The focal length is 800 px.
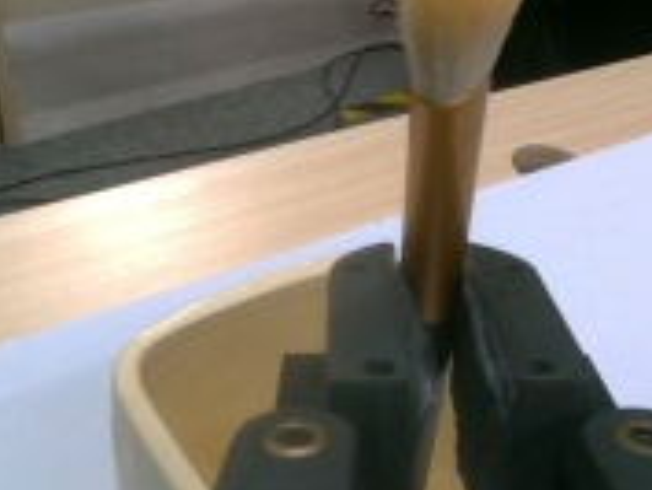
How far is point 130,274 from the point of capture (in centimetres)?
37.1

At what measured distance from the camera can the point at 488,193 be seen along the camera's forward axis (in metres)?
0.425

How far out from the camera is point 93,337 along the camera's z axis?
0.316m

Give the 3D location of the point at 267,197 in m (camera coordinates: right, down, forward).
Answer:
(-0.031, -0.026, 0.432)

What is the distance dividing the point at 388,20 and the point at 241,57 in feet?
1.466

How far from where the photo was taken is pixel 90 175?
4.942 ft

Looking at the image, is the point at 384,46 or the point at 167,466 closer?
the point at 167,466

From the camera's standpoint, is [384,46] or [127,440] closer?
[127,440]

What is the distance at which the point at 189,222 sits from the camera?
1.330ft

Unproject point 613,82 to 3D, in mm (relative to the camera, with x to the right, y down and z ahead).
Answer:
(213, -120, 586)

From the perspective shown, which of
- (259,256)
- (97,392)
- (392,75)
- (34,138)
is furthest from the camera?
(392,75)

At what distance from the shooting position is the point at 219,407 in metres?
0.201

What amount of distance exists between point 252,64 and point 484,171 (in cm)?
145.5

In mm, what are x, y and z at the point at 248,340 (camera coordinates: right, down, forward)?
(-19, 23, 195)

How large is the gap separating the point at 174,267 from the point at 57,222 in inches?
2.60

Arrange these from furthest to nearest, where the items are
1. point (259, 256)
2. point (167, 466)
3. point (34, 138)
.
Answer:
point (34, 138) → point (259, 256) → point (167, 466)

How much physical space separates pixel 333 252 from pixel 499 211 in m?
0.099

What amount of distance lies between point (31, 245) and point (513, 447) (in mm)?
343

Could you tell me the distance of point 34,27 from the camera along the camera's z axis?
5.231 feet

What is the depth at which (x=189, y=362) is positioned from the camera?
0.606 feet

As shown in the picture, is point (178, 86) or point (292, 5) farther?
point (292, 5)

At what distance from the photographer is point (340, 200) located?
0.436m

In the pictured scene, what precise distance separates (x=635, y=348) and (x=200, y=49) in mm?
1584
